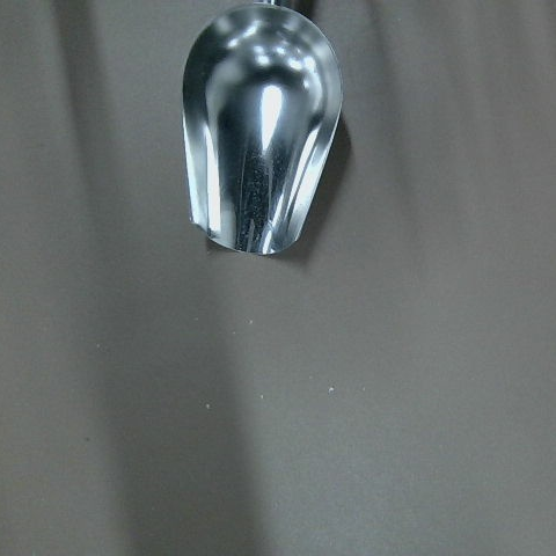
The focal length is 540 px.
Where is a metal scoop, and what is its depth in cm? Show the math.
Location: (262, 78)
Edges: (184, 127), (335, 127)
Apparent size = 335 - 184 = 151 px
Actual size ≈ 9.2 cm
Distance = focal length · actual size / apparent size = 540 · 9.2 / 151 = 32.9 cm
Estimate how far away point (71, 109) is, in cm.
35.4
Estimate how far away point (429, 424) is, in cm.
35.5
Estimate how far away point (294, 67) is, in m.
0.326
